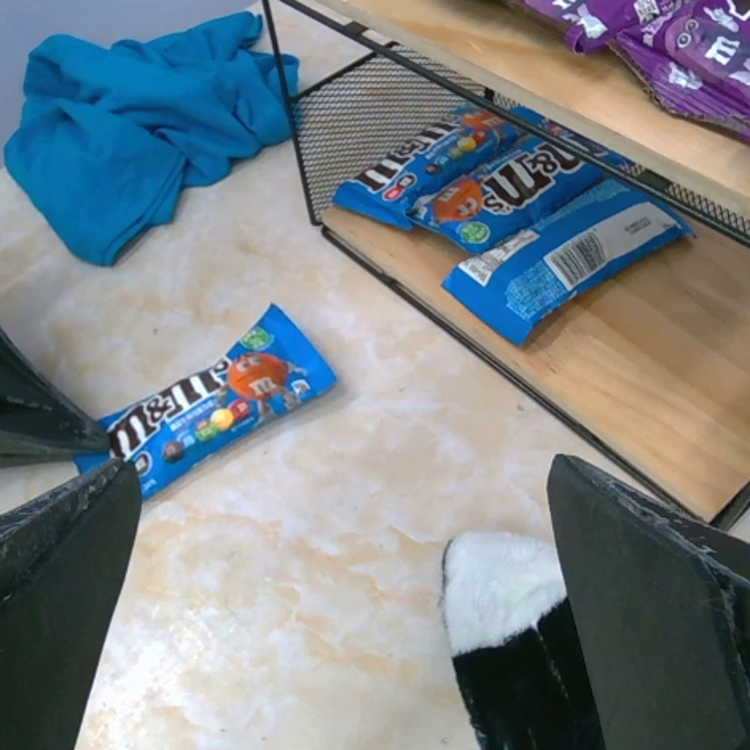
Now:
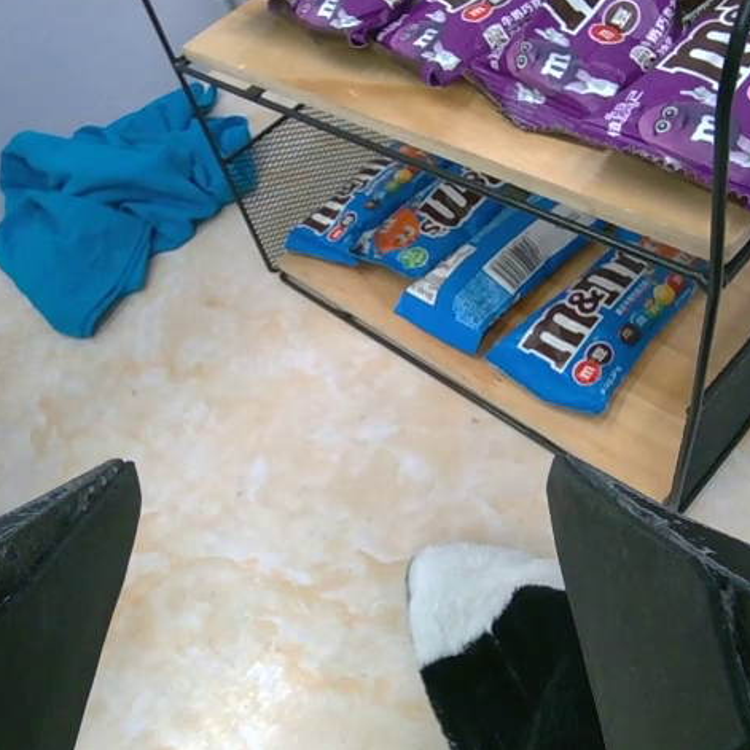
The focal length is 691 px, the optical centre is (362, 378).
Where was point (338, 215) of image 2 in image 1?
[395, 175]
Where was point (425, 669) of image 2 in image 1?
[459, 657]
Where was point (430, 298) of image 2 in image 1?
[483, 279]
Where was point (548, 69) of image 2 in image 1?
[713, 53]
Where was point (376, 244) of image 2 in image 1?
[434, 211]
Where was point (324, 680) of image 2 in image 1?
[346, 656]
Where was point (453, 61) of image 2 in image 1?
[599, 28]
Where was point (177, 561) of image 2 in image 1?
[195, 514]
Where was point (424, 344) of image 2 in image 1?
[472, 324]
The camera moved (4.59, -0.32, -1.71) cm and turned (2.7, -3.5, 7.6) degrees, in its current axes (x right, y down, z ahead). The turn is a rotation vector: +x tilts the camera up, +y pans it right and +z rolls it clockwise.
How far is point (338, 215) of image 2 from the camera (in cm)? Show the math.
Match in image 1: (395, 175)
Lens distortion: small
Without the rotation = (395, 175) rotated by (-2.7, 3.5, -7.6) degrees = (412, 204)
Parallax in x = 412 − 338 = 74 px
Pixels from centre = 412 − 362 = 50 px
Depth = (focal length × move right − pixels from centre × move ahead) / parallax = (691 × 4.59 − 50 × (-1.71)) / 74 = (3171.69 − (-85.5)) / 74 = 3257.19 / 74 = 44.0 cm
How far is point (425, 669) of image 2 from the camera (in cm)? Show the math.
Match in image 1: (459, 657)
Lens distortion: small
Without the rotation = (459, 657) rotated by (-2.7, 3.5, -7.6) degrees = (544, 681)
Parallax in x = 544 − 425 = 119 px
Pixels from centre = 544 − 362 = 182 px
Depth = (focal length × move right − pixels from centre × move ahead) / parallax = (691 × 4.59 − 182 × (-1.71)) / 119 = (3171.69 − (-311.22)) / 119 = 3482.91 / 119 = 29.3 cm
